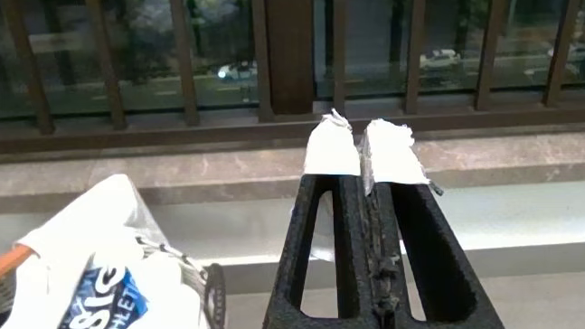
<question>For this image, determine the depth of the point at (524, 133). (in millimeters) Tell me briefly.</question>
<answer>In camera coordinates, the point at (524, 133) has a depth of 1024 mm.</answer>
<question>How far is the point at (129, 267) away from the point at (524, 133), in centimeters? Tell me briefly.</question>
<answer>Going straight from the point at (129, 267) to the point at (524, 133) covers 70.7 cm.</answer>
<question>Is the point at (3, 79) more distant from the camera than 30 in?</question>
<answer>yes</answer>
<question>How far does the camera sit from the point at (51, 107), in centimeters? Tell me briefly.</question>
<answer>The camera sees the point at (51, 107) at a depth of 102.8 cm.</answer>
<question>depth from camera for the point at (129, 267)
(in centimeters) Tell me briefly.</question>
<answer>The distance from the camera to the point at (129, 267) is 72.0 cm.</answer>
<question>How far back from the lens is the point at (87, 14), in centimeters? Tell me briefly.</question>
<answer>The distance between the lens and the point at (87, 14) is 93.1 cm.</answer>
